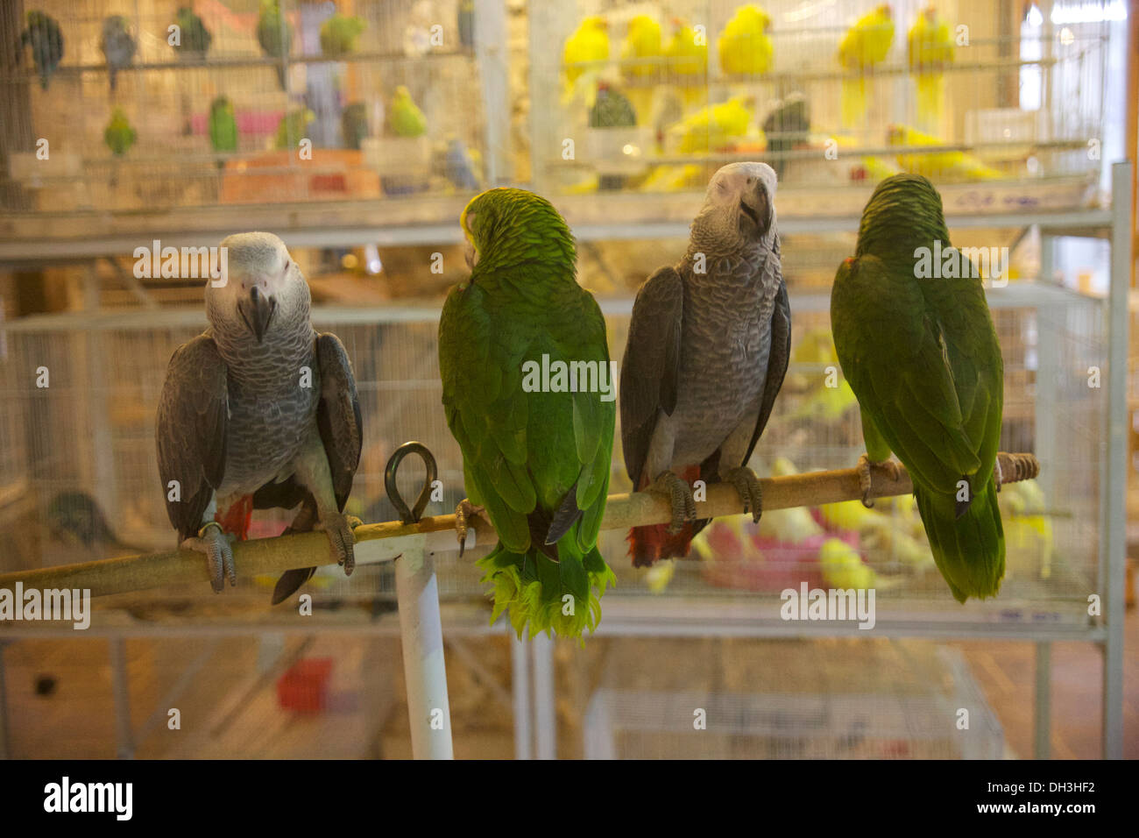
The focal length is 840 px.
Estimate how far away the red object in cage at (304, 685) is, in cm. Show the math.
Endpoints: (304, 656), (304, 715)
Actual size ≈ 14.5 cm
Size in pixels = 715 - 656 = 59 px
Distance = focal length · actual size / size in pixels = 840 · 14.5 / 59 = 206.4 cm
